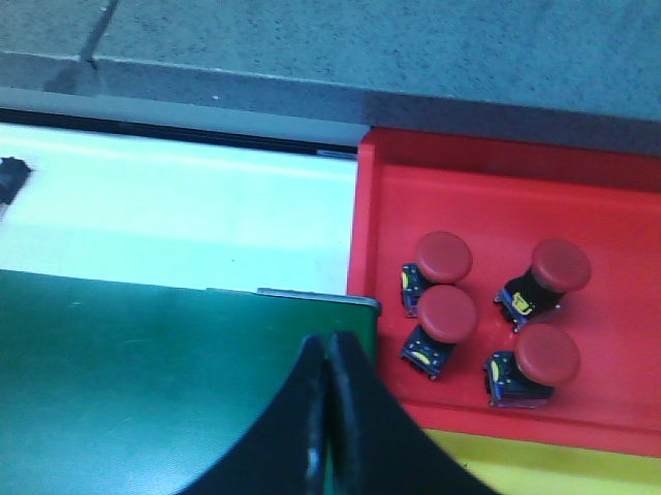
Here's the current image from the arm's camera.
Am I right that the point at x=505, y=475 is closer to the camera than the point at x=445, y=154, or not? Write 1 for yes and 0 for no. 1
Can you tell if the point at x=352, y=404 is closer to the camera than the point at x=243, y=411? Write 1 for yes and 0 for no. 1
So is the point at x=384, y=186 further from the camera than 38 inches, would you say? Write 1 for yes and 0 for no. 0
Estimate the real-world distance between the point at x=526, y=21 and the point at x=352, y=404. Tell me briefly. About 17.5 inches apart.
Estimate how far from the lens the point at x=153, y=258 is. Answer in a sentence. I'd estimate 16.1 inches.
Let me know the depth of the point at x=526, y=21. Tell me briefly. Maybe 17.2 inches.
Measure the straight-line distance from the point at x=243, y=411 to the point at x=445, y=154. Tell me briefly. Approximately 11.0 inches.
